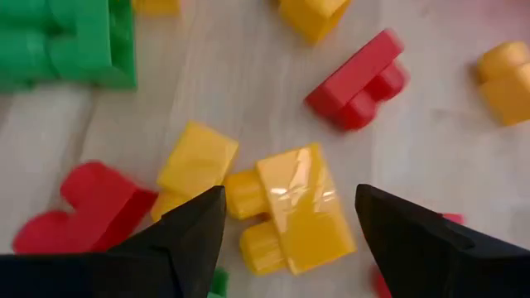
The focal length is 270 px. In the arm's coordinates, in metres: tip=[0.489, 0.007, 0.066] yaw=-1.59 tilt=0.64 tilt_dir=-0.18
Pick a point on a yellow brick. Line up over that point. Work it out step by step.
Yellow brick: pixel (298, 207)
Where the gripper would land: (279, 201)
Error right in the image ≈ 0.010 m
Error up in the image ≈ -0.003 m
Image right, in the arm's axes = (cos(yaw), sin(yaw)) = (cos(-1.59), sin(-1.59)) = (-0.019, -1.000)
Image up, in the arm's axes = (-sin(yaw), cos(yaw)) = (1.000, -0.019)
Move = error right × image right + error up × image up = 0.010 × (-0.019, -1.000) + (-0.003) × (1.000, -0.019) = (-0.003, -0.010) m
Target = tip + move = (0.489, 0.007) + (-0.003, -0.010) = (0.486, -0.003) m
Length of the move = √((-0.003)² + (-0.010)²) = 0.010 m
Lined up already (within 0.02 m)? 0.010 < 0.02, so yes
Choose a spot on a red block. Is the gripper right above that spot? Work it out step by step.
Red block: pixel (79, 207)
Where the gripper would land: (279, 201)
Error right in the image ≈ -0.100 m
Error up in the image ≈ -0.004 m
Image right, in the arm's axes = (cos(yaw), sin(yaw)) = (cos(-1.59), sin(-1.59)) = (-0.019, -1.000)
Image up, in the arm's axes = (-sin(yaw), cos(yaw)) = (1.000, -0.019)
Move = error right × image right + error up × image up = -0.100 × (-0.019, -1.000) + (-0.004) × (1.000, -0.019) = (-0.002, 0.100) m
Target = tip + move = (0.489, 0.007) + (-0.002, 0.100) = (0.487, 0.107) m
Length of the move = √((-0.002)² + 0.100²) = 0.100 m
Lined up (within 0.02 m)? 0.100 ≥ 0.02, so no
